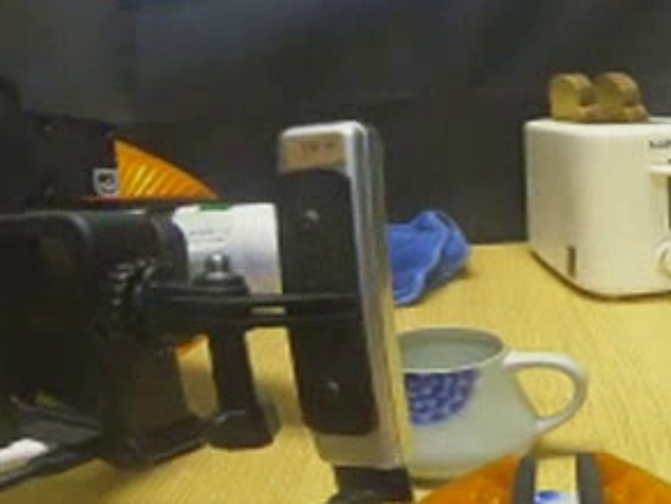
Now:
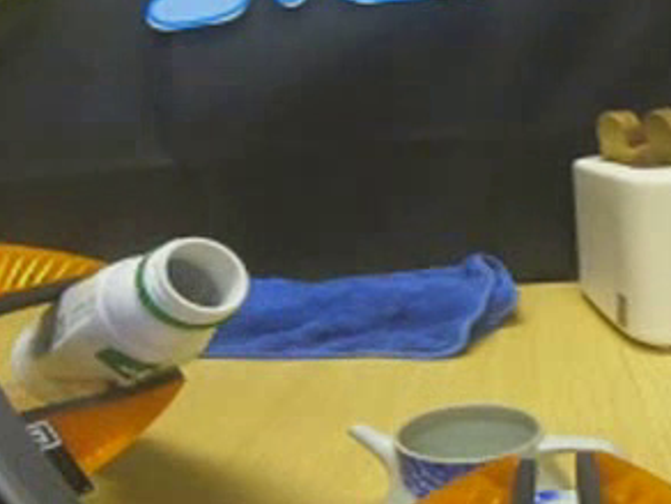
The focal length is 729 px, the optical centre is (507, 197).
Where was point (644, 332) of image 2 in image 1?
[592, 282]
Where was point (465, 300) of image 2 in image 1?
[419, 252]
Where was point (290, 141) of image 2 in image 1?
[252, 101]
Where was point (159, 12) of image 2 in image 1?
out of view
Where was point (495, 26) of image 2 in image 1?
out of view
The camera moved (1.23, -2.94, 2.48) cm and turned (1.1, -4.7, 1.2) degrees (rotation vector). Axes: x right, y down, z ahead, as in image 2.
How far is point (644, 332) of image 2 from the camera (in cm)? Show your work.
Same point in image 1: (592, 282)
Lens distortion: too large to triangulate
Estimated depth ≈ 52.9 cm
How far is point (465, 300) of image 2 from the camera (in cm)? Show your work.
Same point in image 1: (419, 252)
Lens distortion: too large to triangulate
Estimated depth ≈ 60.0 cm
